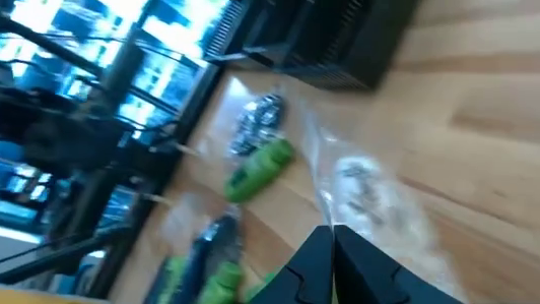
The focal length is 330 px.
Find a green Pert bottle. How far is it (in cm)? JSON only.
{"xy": [263, 166], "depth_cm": 34.8}
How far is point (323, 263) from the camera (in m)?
0.076
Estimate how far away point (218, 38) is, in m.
0.582
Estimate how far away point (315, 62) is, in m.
0.353
